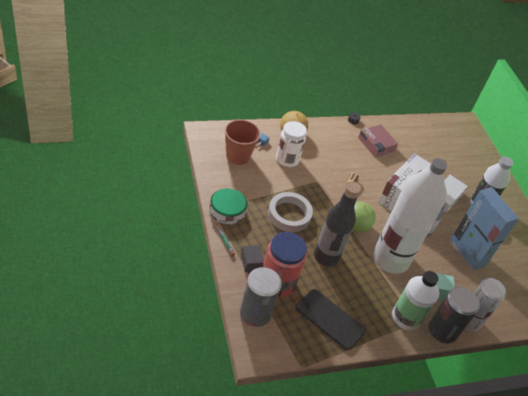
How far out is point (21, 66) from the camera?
94.24 inches

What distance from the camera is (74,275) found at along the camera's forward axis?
7.594 ft

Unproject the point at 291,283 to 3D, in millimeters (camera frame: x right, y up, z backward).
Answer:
(57, -175, -1374)

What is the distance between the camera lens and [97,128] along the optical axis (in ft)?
9.178

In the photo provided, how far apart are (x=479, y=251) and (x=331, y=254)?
0.346 m

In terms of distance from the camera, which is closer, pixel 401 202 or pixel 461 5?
pixel 401 202

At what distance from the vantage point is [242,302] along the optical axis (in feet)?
4.401

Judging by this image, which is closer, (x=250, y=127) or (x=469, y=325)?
(x=469, y=325)

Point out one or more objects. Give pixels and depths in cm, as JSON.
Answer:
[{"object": "jar", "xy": [291, 143], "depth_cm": 160.3}, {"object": "box", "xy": [378, 140], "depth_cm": 174.5}]

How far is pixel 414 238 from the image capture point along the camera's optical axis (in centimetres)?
140.8

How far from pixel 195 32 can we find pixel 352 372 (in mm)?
1900

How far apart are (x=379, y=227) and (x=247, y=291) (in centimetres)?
44.2

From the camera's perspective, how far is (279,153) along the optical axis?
64.89 inches

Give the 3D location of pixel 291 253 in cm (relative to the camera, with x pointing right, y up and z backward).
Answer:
(5.5, -11.0, -132.5)

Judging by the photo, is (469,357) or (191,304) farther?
(191,304)

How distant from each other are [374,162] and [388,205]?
158 mm

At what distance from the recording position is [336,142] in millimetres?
1759

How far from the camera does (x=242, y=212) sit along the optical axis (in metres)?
1.505
